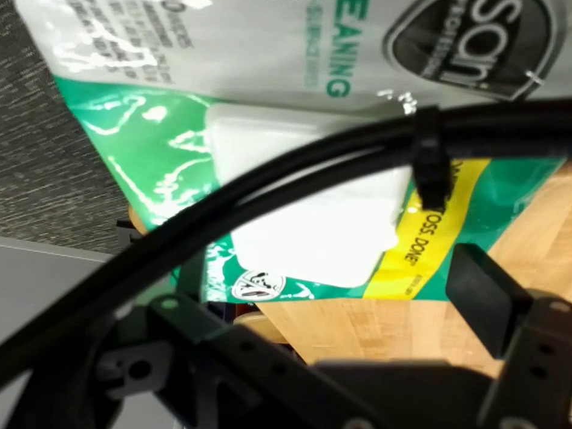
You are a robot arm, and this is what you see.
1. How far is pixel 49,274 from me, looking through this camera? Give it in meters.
2.070 m, roughly.
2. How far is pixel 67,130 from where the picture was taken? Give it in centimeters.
Roughly 157.4 cm from the viewpoint.
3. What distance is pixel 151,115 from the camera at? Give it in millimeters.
It's roughly 134 mm from the lens.
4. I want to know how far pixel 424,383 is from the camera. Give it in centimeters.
9.5 cm from the camera.
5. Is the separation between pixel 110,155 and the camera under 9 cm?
No.
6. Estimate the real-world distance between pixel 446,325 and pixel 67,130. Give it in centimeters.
Close to 154.7 cm.
